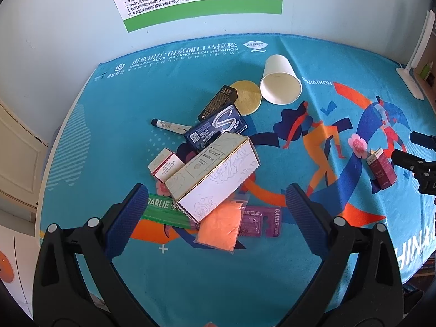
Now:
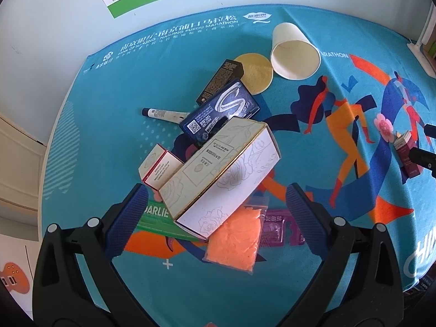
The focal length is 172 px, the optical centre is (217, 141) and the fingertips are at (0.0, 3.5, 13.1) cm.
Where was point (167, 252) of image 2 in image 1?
[164, 238]
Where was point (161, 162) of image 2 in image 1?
[168, 161]
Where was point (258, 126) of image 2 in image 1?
[243, 139]
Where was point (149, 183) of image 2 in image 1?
[157, 176]
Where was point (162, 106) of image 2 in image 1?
[169, 119]
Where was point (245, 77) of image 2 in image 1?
[238, 101]
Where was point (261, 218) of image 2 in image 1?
[242, 210]
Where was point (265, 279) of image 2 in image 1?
[246, 264]
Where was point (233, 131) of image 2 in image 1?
[224, 142]
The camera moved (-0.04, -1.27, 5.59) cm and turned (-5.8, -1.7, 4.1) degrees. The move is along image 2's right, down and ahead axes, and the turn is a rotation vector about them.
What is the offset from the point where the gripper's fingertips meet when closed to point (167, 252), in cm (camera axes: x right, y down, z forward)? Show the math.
Match in image 1: (164, 238)
Lens distortion: too large to triangulate
Depth ≈ 17.2 cm
Right of the camera ≈ -6.1 cm
Down from the camera ≈ 13.5 cm
From the fingertips = (right, down, depth) - fingertips = (-6.1, 13.5, 17.2) - (0.0, 3.5, 13.1) = (-6.1, 10.0, 4.1) cm
Is that point where the fingertips would close? no
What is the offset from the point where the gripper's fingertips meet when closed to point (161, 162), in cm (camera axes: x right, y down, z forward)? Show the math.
Match in image 1: (168, 161)
Lens distortion: small
With the camera's turn undone = (168, 161) rotated by (5.8, 1.7, -4.1) degrees = (175, 147)
Parallax in y = 147 - 162 = -15 px
Pixels from centre = 147 - 141 = 6 px
Depth = (focal length · move down - pixels from centre · move ahead) / parallax = (172 · (-1.27) - 6 · 5.59) / (-15) = (-218.44 - 33.54) / (-15) = -251.98 / (-15) = 16.8 cm
Right of the camera ≈ -5.7 cm
Down from the camera ≈ 2.1 cm
From the fingertips = (right, down, depth) - fingertips = (-5.7, 2.1, 16.8) - (0.0, 3.5, 13.1) = (-5.7, -1.4, 3.7) cm
Is that point where the fingertips would close? no
